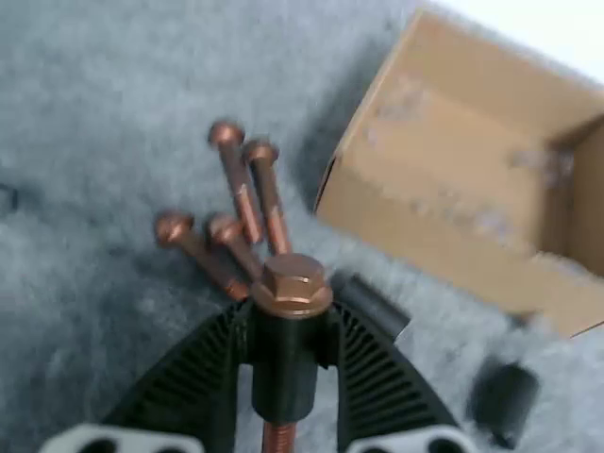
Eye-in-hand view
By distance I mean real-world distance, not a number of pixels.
Length of the straight line joining pixel (571, 311) and pixel (237, 102)?

217 millimetres

What is the depth value of pixel (571, 311)?

202 millimetres

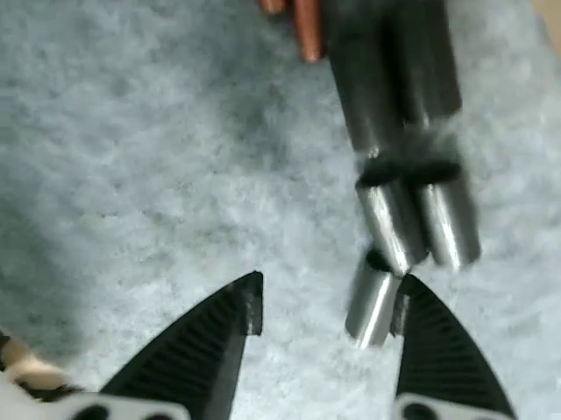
Length of the straight line joining pixel (13, 314) and pixel (197, 334)?

124 millimetres

What is the depth value of pixel (197, 334)?

95 millimetres

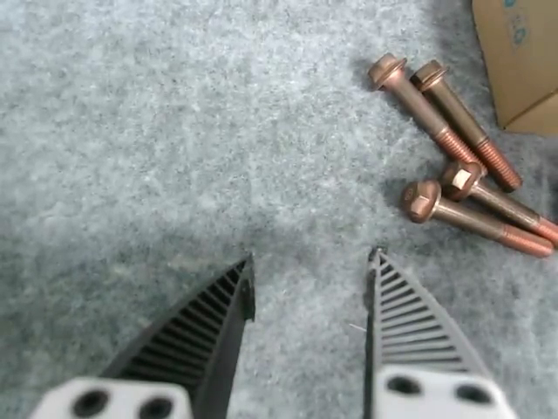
Length of the straight line joining pixel (49, 35) and pixel (464, 292)?

215 millimetres

What is the depth value of pixel (26, 286)?

139 millimetres

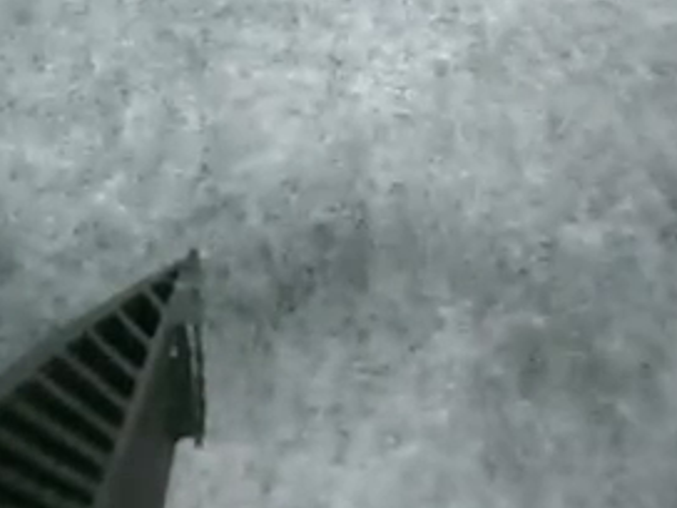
Length of the straight line joining pixel (11, 163) and pixel (419, 68)?

72 millimetres

What is the depth value of pixel (252, 6)?

193 millimetres

